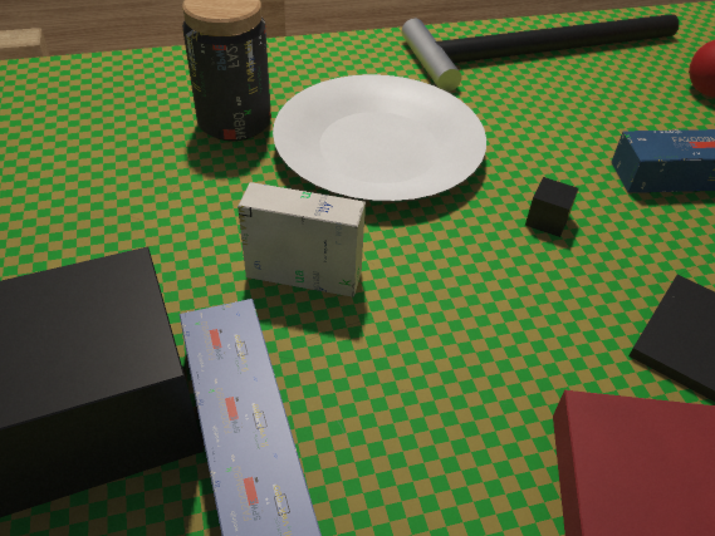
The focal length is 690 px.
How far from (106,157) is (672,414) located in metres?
0.499

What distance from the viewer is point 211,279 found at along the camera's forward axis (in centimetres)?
52.2

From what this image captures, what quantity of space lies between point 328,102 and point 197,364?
0.341 metres

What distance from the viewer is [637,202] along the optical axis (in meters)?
0.604

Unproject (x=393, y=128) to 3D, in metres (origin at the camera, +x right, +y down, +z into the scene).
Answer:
(0.035, -0.133, 0.660)

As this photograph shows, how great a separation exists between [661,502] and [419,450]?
0.140m

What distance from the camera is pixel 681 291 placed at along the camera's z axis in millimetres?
518

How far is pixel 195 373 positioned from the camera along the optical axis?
1.369ft

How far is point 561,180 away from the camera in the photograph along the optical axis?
0.622m

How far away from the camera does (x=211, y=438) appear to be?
387 millimetres

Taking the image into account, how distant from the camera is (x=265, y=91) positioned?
62.5 cm

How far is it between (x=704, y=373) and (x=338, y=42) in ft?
1.707

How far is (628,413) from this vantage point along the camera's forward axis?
41.5 cm

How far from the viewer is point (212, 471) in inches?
14.71

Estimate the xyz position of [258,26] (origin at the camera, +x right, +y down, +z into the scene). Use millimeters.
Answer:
(-83, -203, 584)

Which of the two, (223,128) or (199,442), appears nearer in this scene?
(199,442)

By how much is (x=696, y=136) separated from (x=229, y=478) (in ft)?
1.648

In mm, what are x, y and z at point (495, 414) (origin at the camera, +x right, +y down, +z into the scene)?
(90, 96, 449)

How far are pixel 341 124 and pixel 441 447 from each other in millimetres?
346
